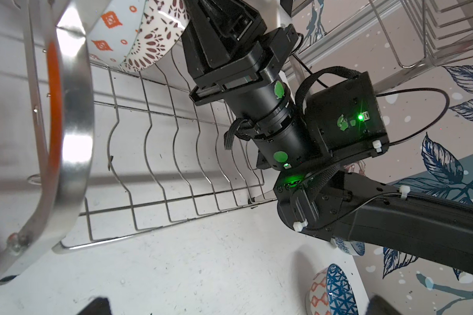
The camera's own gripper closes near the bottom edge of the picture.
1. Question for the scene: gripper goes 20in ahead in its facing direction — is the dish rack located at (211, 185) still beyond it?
No.
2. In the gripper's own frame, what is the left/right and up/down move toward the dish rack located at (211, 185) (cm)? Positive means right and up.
[-3.2, -10.6]
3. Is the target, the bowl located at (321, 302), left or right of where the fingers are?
right
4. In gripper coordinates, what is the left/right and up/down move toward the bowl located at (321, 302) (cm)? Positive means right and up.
[13.2, -27.2]
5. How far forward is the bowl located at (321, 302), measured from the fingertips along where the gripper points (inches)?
7.9
